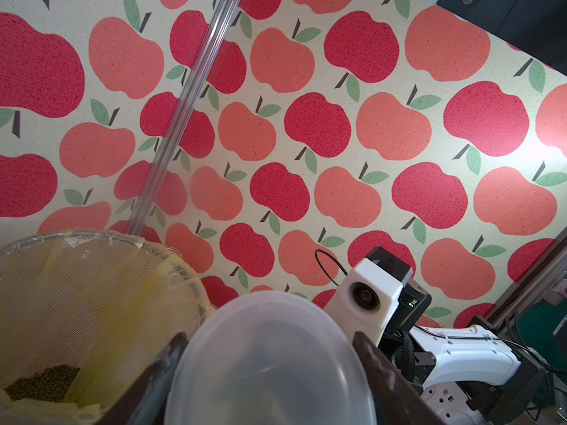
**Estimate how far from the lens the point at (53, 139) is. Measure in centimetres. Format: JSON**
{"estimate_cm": 44.1}

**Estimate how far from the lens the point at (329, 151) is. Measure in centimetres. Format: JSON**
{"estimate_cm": 67.0}

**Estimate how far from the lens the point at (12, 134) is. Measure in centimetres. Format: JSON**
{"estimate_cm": 37.8}

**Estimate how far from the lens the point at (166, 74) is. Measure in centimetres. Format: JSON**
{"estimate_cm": 61.2}

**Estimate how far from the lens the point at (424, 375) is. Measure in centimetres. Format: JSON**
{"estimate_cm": 25.2}

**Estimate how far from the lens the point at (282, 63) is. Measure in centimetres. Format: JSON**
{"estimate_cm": 65.8}

